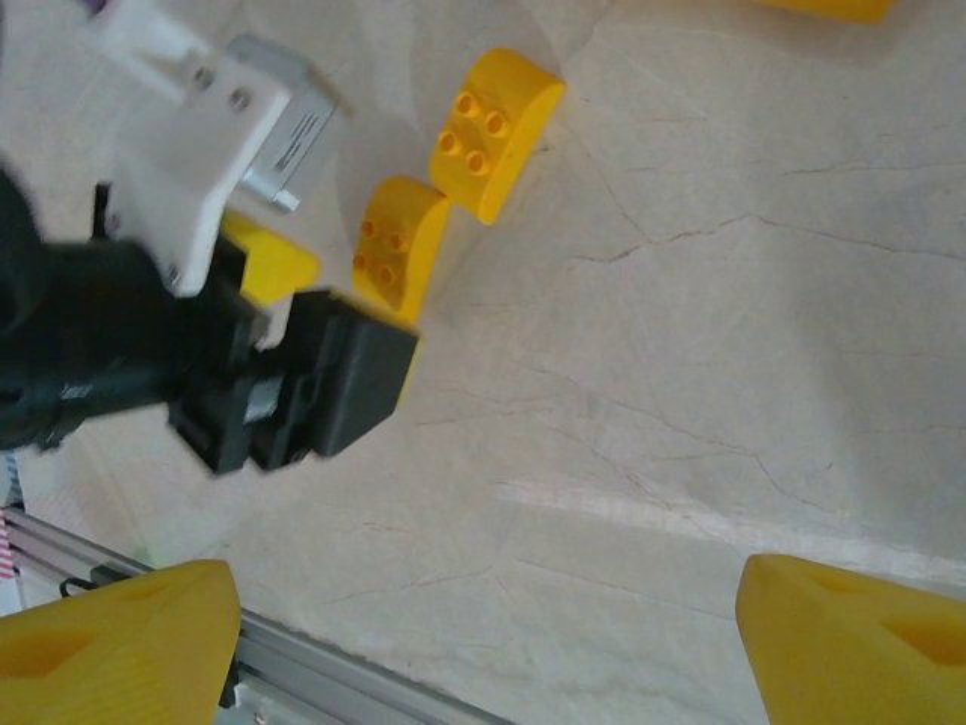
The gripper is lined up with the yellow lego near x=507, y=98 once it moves 10 mm right and 64 mm up.
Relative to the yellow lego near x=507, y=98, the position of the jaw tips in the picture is lower.
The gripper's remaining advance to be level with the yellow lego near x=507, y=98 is 177 mm.
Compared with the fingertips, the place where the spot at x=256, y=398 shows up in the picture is higher.
